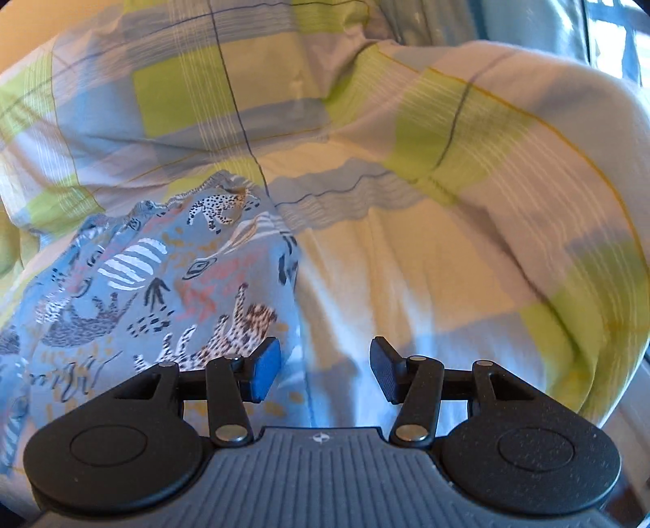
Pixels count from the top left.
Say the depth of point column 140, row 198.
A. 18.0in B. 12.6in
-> A
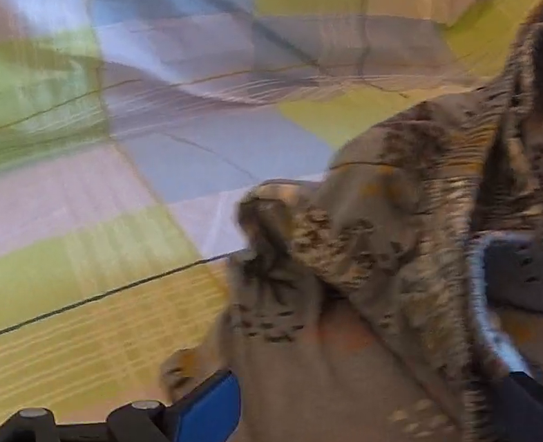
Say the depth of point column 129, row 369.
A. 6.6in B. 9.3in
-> B
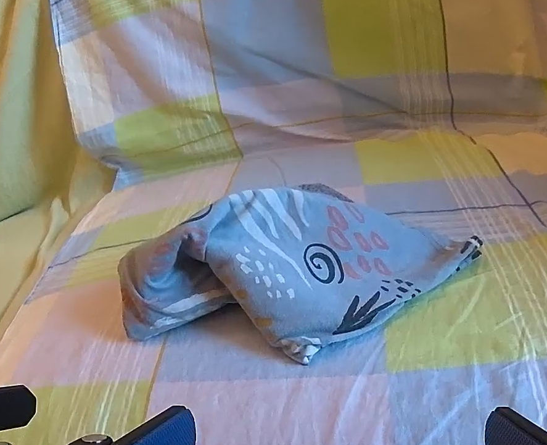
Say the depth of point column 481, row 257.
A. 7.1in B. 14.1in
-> B
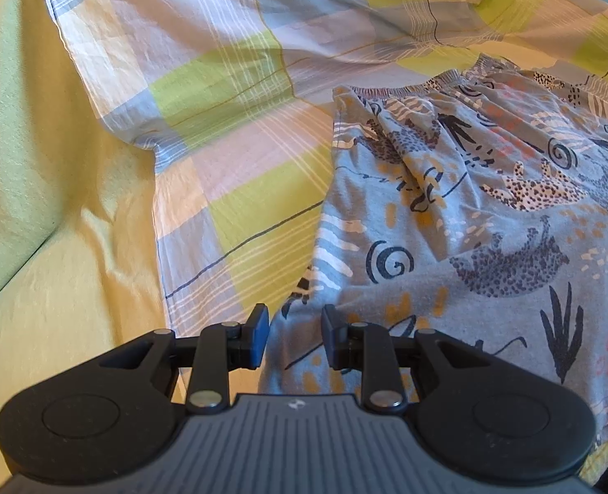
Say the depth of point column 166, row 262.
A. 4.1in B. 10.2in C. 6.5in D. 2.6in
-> B
